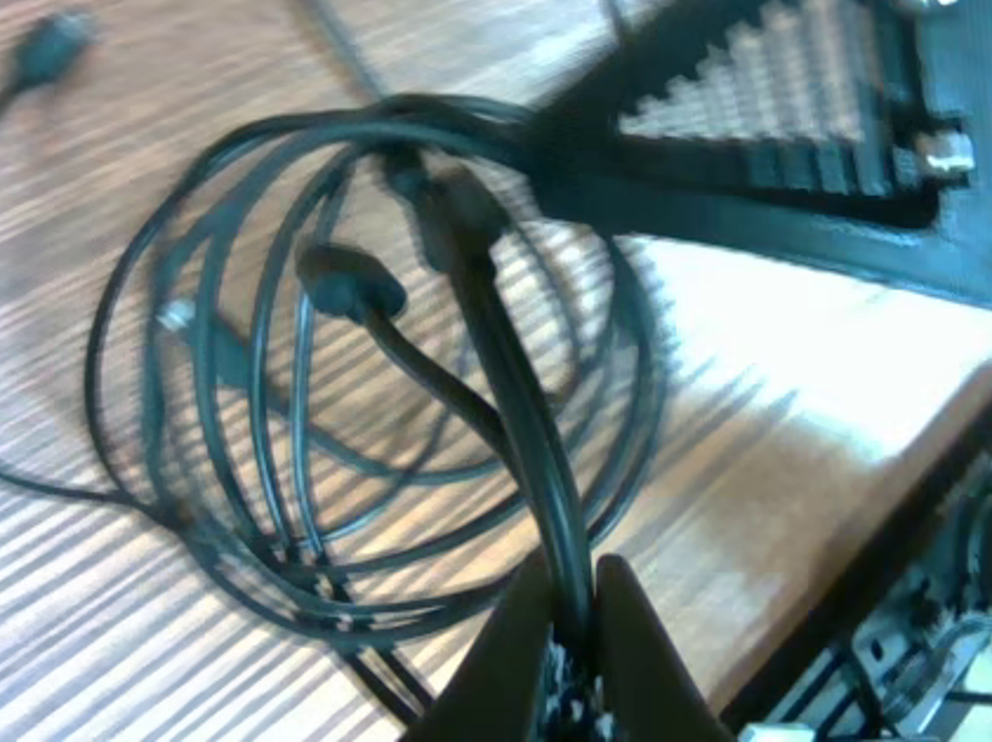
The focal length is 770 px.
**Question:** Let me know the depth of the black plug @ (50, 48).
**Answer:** The depth is 19.7 cm.

